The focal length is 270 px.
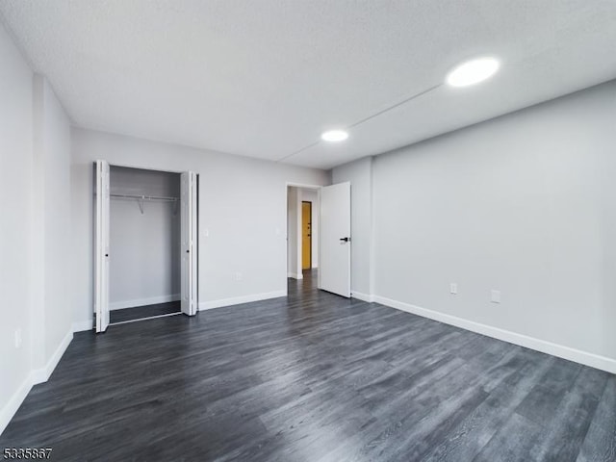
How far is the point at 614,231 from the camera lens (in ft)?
7.28

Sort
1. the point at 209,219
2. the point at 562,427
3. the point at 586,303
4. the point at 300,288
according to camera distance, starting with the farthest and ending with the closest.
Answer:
the point at 300,288, the point at 209,219, the point at 586,303, the point at 562,427

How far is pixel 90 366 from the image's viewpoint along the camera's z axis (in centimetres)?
234

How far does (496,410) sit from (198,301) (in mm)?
3580

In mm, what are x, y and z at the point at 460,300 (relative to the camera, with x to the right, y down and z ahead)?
(1875, 857, 3285)

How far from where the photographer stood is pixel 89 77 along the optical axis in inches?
84.8

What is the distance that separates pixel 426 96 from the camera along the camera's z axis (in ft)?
8.08

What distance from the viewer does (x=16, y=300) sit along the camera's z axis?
5.85 ft

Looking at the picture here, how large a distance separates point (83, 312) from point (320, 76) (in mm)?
3701

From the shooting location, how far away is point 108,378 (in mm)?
2152

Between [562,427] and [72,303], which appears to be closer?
[562,427]

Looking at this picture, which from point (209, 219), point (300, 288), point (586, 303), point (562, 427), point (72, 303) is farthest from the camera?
point (300, 288)

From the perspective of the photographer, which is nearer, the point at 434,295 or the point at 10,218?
the point at 10,218

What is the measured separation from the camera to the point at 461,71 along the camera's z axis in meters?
2.08

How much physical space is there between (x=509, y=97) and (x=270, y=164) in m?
3.34

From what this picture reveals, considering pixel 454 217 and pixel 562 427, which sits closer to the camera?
pixel 562 427

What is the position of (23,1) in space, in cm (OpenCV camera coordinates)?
(-153, -123, 144)

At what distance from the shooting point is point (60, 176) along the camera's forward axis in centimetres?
254

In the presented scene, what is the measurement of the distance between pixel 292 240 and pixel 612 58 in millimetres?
5884

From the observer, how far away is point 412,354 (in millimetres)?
2574

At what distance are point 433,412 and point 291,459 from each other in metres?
0.99

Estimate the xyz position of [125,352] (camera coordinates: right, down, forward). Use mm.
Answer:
(-1783, 1190, 2613)

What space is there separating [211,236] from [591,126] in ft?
14.5
